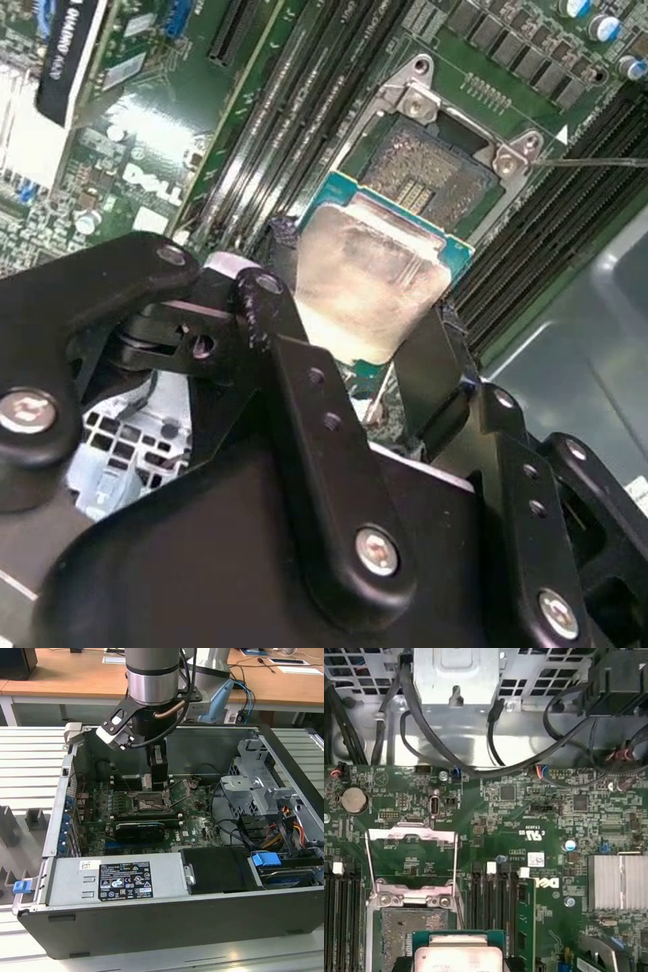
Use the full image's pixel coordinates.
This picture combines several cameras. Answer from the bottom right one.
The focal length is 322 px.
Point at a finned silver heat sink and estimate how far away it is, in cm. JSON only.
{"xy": [622, 882], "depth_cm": 24.0}
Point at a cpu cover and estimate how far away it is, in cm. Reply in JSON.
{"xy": [395, 834], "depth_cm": 25.5}
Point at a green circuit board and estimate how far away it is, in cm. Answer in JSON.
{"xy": [564, 822], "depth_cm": 25.4}
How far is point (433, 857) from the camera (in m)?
0.255
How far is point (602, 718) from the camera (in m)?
0.255
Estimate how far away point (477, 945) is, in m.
0.158
